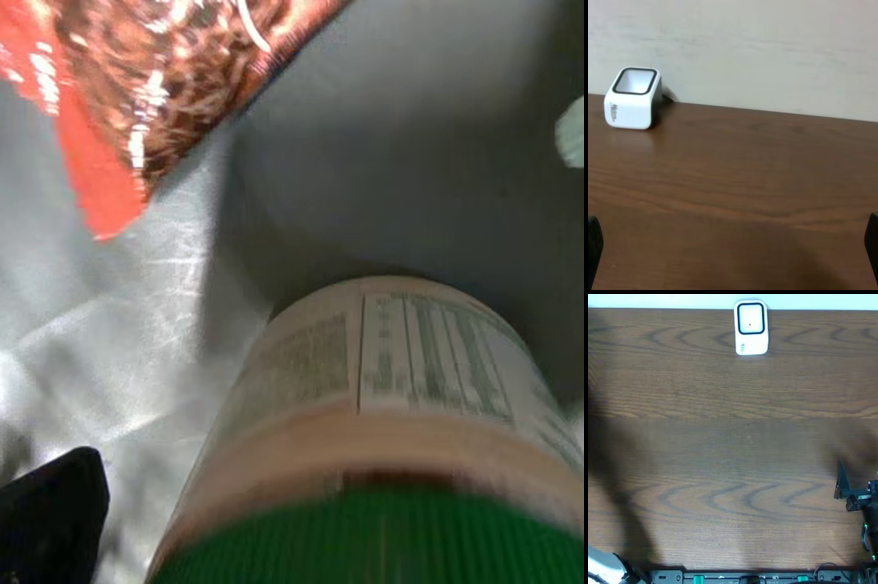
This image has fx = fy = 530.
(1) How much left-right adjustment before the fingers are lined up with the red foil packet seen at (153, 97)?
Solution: left 3.0cm
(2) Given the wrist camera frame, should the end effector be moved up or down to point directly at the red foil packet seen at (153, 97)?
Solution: up
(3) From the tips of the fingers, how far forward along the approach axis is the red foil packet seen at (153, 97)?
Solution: 1.7cm
